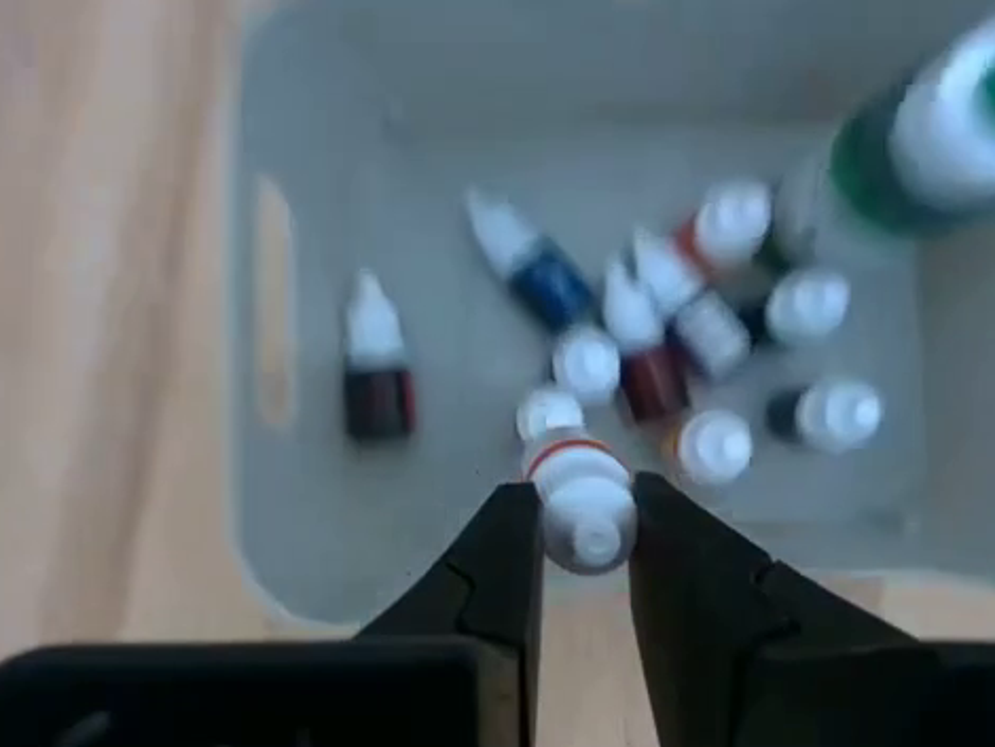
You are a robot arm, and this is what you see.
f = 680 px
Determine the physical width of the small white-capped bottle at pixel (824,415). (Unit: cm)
2.1 centimetres
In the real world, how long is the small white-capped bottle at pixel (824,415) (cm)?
3.1 centimetres
